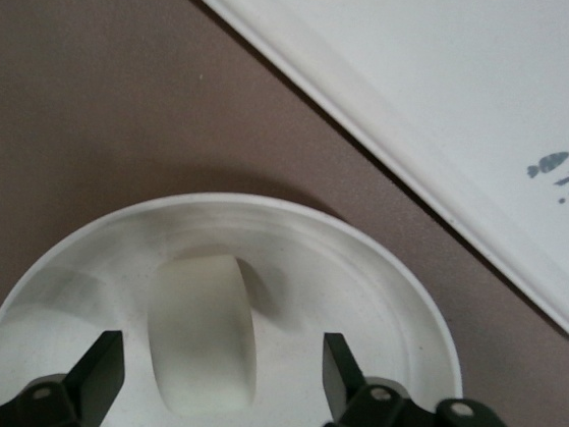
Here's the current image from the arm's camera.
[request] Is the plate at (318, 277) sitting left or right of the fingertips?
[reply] Right
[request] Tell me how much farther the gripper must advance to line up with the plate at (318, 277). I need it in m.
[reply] 0.006 m
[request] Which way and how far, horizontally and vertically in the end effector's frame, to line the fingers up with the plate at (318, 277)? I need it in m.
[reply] 0.040 m right, then 0.034 m up
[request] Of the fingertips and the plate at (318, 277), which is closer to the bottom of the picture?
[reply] The fingertips
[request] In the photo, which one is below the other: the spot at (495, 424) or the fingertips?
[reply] The spot at (495, 424)
